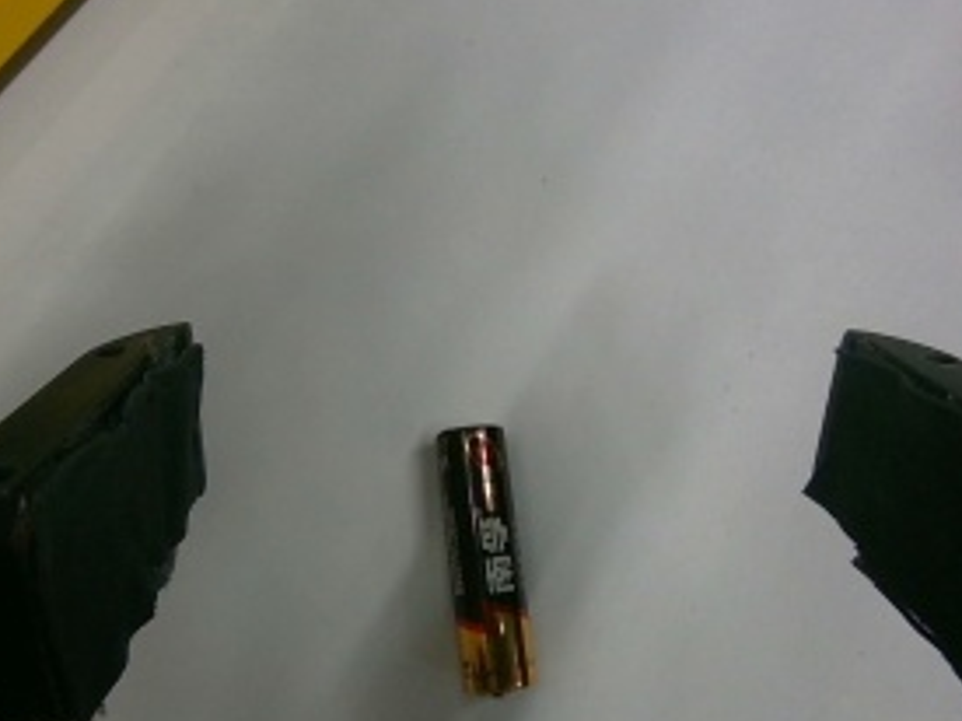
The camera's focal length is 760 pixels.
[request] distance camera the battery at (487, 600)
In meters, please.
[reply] Its depth is about 0.139 meters.
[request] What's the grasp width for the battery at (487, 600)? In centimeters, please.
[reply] 1.2 centimeters wide.
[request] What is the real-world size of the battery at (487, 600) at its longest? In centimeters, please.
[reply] I'd put the battery at (487, 600) at 4.8 centimeters.
